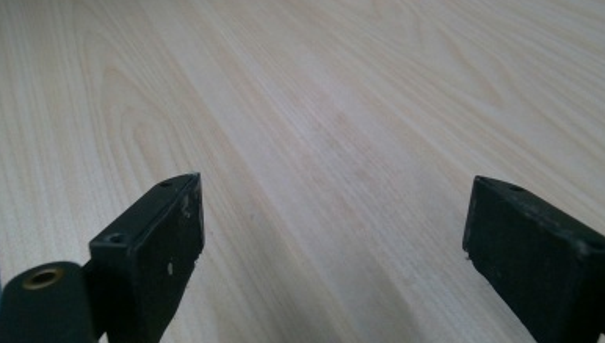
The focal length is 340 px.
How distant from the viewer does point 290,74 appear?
7.51 inches

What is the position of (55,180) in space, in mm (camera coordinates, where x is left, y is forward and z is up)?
(115, 157, -4)

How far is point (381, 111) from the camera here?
6.95 inches

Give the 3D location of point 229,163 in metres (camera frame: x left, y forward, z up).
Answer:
(0.034, 0.160, 0.004)

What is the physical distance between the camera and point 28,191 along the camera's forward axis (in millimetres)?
154

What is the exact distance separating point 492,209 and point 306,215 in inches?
3.06

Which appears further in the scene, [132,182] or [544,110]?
[544,110]

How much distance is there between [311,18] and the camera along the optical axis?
0.716 ft

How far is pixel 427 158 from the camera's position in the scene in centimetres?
16.1

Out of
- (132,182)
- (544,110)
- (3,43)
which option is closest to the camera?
(132,182)

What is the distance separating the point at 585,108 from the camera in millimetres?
177

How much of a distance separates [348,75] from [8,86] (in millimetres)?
192

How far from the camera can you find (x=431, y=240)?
0.141 m

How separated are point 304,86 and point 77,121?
120 millimetres

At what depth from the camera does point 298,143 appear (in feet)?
0.545

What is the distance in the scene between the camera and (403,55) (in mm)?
199

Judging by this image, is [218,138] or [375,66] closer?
[218,138]

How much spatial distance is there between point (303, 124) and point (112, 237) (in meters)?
0.119

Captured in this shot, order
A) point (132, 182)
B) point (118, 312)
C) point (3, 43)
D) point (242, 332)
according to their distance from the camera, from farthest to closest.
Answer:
point (3, 43) > point (132, 182) > point (242, 332) > point (118, 312)

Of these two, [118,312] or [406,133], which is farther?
[406,133]

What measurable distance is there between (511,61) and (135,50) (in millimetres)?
222

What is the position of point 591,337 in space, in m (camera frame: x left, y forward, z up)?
(-0.055, 0.065, -0.032)

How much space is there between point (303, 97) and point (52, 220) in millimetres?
129
